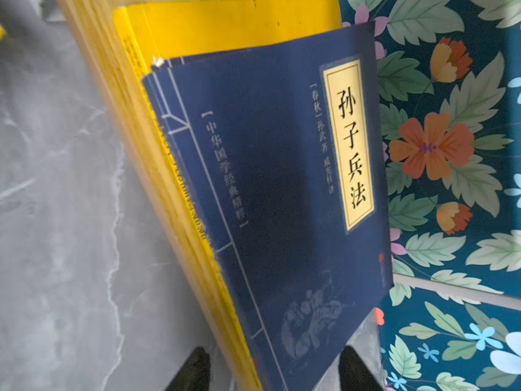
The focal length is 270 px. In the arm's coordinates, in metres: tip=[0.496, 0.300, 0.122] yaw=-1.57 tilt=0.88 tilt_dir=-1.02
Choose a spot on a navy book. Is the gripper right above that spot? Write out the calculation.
Navy book: pixel (285, 204)
Going straight down, the gripper lands at: (150, 288)
Error right in the picture ≈ 0.039 m
Error up in the picture ≈ 0.049 m
Picture right, in the arm's axes = (cos(yaw), sin(yaw)) = (cos(-1.57), sin(-1.57)) = (0.001, -1.000)
Picture up, in the arm's axes = (-sin(yaw), cos(yaw)) = (1.000, 0.001)
Move = error right * picture right + error up * picture up = 0.039 * (0.001, -1.000) + 0.049 * (1.000, 0.001) = (0.049, -0.039) m
New position = tip + move = (0.496, 0.300) + (0.049, -0.039) = (0.545, 0.261) m
Length of the move = sqrt(0.049^2 + (-0.039)^2) = 0.063 m
Lined up (within 0.02 m)? 0.063 >= 0.02, so no
